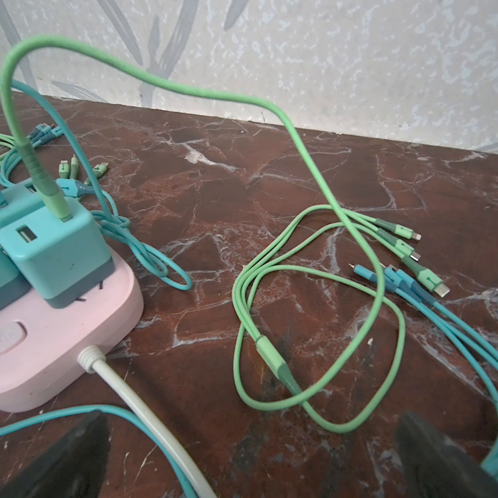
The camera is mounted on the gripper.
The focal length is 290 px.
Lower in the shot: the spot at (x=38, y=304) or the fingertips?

The fingertips.

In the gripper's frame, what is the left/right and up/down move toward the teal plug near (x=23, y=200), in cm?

left by 12, up by 4

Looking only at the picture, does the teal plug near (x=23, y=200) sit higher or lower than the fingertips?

Higher.

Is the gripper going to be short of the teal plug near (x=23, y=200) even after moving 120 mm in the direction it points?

No.

